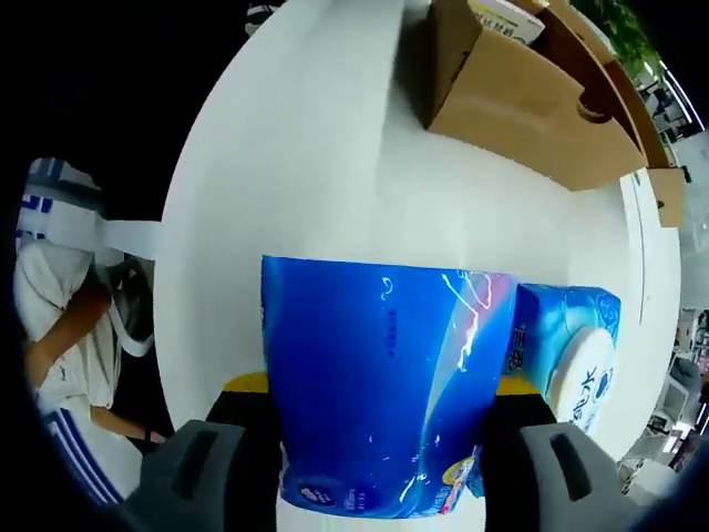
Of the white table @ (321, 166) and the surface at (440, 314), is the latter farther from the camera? No.
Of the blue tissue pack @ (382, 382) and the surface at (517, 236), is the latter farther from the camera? Yes.
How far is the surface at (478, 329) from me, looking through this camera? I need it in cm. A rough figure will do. Approximately 7 centimeters.
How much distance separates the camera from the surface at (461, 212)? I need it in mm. It's about 140 millimeters away.
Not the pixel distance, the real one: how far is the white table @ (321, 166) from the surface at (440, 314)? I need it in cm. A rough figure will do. Roughly 11 centimeters in a straight line.
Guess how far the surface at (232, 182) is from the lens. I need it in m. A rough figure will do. Close to 0.13 meters.
